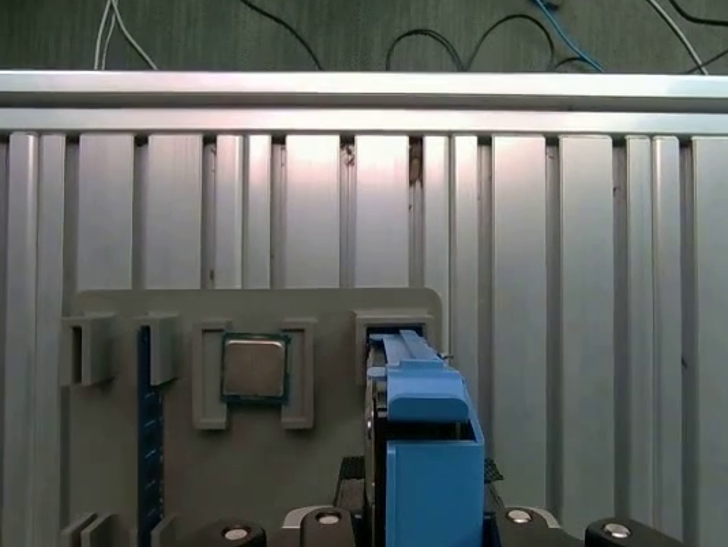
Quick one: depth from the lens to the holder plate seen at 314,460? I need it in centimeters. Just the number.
30.2
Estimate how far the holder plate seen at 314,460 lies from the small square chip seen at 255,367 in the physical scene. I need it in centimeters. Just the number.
6.3
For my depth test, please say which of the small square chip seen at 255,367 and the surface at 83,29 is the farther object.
surface at 83,29
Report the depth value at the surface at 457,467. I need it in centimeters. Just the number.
11.4
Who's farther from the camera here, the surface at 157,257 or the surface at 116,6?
surface at 116,6
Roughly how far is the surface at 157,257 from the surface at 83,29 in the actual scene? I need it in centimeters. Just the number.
112.5
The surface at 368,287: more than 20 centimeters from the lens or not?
Yes
